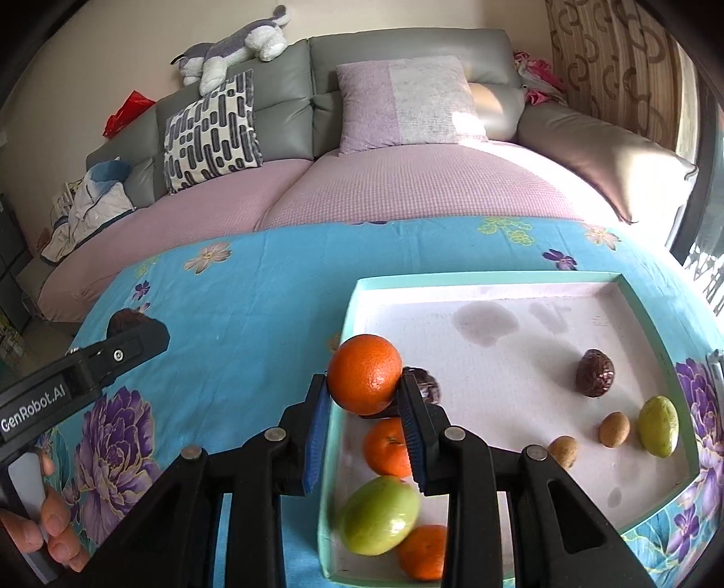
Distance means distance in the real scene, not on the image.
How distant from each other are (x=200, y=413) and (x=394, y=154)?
633mm

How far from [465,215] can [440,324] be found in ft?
0.678

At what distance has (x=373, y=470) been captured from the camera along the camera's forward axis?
144 mm

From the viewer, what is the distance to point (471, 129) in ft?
1.903

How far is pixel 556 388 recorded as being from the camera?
0.171 m

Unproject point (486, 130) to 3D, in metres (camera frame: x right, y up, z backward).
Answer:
(0.403, 0.580, -0.686)

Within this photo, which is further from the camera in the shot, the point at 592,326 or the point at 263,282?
the point at 263,282

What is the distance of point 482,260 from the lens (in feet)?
0.942

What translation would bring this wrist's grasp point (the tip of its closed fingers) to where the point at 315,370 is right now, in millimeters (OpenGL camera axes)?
(-39, -13, -97)

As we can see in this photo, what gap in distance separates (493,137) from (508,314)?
2.624 ft

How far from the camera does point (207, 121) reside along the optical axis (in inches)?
25.78

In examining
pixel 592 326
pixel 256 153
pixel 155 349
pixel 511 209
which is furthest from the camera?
pixel 256 153

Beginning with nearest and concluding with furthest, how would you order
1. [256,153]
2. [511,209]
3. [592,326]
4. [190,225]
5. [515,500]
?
[515,500] → [592,326] → [511,209] → [190,225] → [256,153]

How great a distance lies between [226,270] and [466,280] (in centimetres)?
30.5

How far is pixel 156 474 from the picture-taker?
16.1 cm

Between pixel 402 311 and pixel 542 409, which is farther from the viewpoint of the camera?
pixel 402 311

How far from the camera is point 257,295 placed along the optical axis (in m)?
0.303

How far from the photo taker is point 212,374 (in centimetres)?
23.5

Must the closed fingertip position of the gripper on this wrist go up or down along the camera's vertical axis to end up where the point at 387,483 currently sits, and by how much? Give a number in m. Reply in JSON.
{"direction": "down", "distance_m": 0.057}

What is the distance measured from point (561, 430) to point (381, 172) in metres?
0.516

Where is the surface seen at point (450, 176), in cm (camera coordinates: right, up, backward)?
(16.4, 24.8, -44.8)

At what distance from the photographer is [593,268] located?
25.2 cm

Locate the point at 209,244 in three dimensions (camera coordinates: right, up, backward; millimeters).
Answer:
(-259, 114, -414)

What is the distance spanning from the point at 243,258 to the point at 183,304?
0.107 meters

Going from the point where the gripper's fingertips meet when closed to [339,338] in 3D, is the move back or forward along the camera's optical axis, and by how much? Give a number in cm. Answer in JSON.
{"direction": "forward", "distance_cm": 11.7}

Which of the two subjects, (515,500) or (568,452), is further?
(568,452)

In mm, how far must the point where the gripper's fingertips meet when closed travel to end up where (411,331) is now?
115
